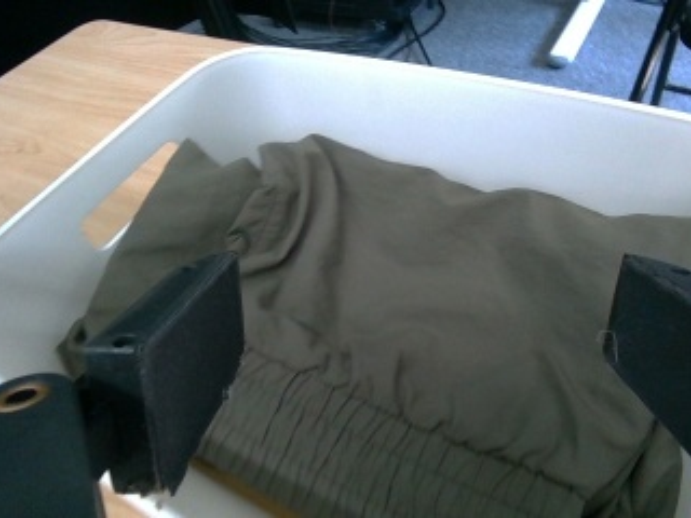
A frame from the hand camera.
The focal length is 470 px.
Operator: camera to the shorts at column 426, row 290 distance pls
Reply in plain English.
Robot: The camera sees the shorts at column 426, row 290 at a depth of 23.2cm.
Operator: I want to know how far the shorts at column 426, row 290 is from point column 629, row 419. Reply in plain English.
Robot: The distance of the shorts at column 426, row 290 from point column 629, row 419 is about 10.6cm.
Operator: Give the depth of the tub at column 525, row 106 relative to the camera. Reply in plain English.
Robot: The camera sees the tub at column 525, row 106 at a depth of 20.5cm.
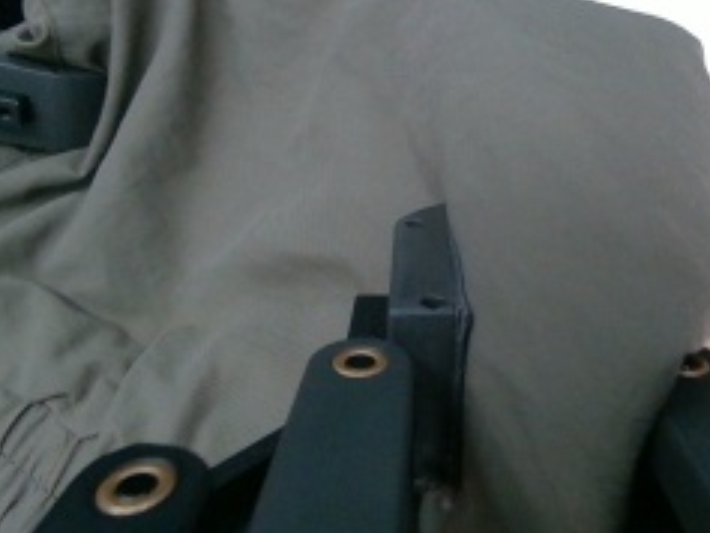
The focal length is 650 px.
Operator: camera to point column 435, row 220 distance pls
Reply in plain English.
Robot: The camera sees point column 435, row 220 at a depth of 10.0cm.
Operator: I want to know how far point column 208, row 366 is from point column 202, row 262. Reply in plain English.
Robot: The distance of point column 208, row 366 from point column 202, row 262 is about 3.6cm.
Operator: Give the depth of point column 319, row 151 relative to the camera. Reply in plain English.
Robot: The camera sees point column 319, row 151 at a depth of 15.7cm.
